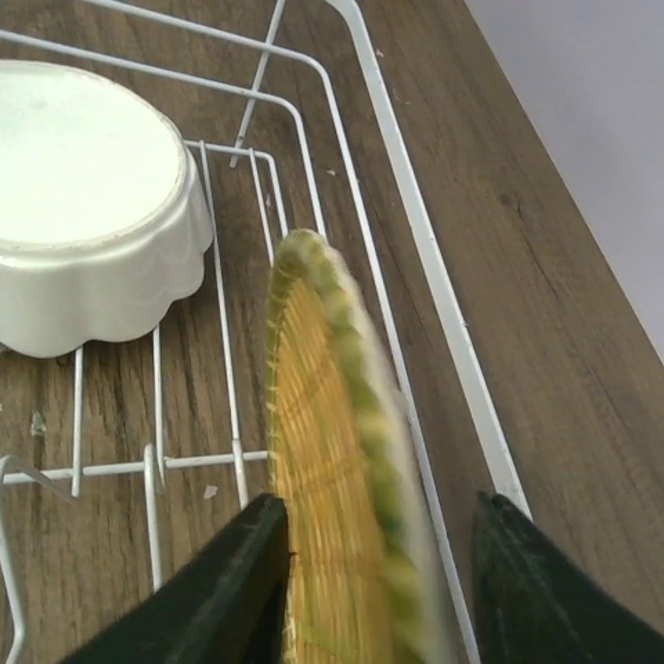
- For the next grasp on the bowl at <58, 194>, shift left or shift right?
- Left
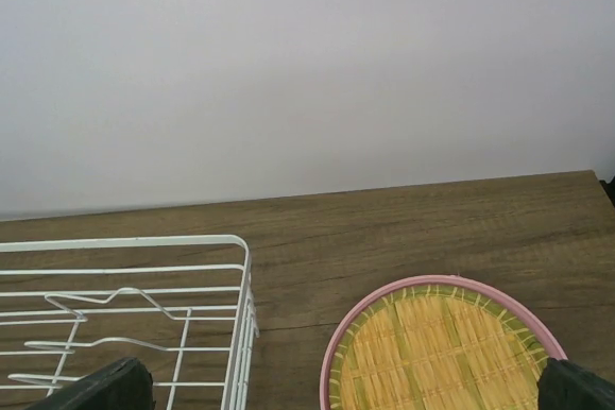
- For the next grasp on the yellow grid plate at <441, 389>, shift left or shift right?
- Right
